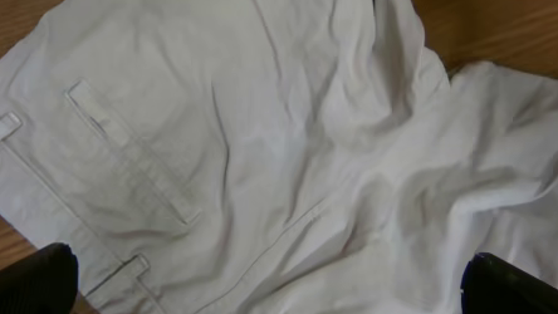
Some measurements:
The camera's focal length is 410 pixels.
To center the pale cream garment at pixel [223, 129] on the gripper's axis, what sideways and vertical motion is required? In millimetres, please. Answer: Left: 43 mm; down: 88 mm
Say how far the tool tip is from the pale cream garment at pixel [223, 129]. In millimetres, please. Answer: About 261 mm
